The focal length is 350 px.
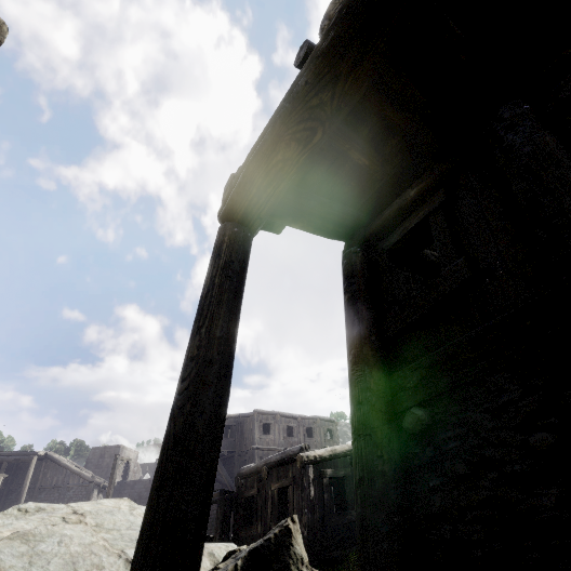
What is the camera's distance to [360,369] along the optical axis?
13.3 ft

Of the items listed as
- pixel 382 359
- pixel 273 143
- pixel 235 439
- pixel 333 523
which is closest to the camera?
pixel 273 143

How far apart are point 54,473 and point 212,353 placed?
43820 mm

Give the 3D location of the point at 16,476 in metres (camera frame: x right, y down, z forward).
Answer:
(-26.09, 18.58, 35.64)

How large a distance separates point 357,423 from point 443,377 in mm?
1083

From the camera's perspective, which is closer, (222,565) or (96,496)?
(222,565)

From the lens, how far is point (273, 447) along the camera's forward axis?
1091 inches

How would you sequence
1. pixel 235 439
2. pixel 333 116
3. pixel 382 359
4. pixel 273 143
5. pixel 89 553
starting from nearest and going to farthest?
1. pixel 333 116
2. pixel 273 143
3. pixel 382 359
4. pixel 89 553
5. pixel 235 439

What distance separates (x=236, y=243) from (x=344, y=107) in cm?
175

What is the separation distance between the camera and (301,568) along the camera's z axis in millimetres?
6508

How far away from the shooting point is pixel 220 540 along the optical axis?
1287 cm

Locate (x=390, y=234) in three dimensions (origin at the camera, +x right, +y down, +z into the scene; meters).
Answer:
(1.52, -0.75, 4.87)

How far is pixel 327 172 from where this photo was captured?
453 centimetres

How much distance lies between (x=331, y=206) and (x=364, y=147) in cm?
100

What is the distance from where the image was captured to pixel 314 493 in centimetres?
1071

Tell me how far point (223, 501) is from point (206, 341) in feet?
43.1

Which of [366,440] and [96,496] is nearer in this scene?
[366,440]

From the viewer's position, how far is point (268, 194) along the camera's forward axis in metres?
3.71

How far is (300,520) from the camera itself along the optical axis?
10310 millimetres

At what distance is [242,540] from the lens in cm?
1258

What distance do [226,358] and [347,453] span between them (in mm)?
10747

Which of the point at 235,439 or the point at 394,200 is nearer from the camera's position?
the point at 394,200

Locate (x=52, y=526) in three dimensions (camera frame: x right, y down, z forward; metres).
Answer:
(-4.26, 4.42, 6.67)
